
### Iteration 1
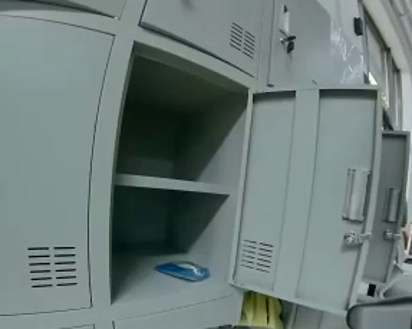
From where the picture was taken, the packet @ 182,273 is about 42 cm away.
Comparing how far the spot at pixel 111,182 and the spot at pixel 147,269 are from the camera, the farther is the spot at pixel 147,269.

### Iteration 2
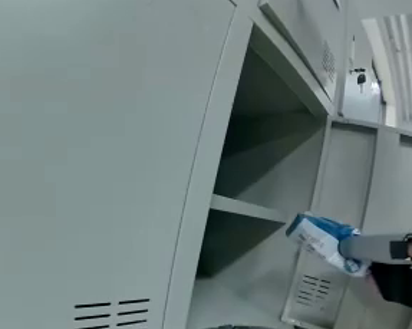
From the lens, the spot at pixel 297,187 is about 43 cm away.
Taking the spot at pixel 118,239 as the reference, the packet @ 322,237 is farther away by 7 cm.
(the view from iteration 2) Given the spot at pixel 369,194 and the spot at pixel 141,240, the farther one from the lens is the spot at pixel 369,194.
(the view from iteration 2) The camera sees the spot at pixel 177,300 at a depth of 19 cm.
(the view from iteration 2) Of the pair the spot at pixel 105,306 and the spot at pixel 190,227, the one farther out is the spot at pixel 190,227.
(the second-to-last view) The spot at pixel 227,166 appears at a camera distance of 53 cm.
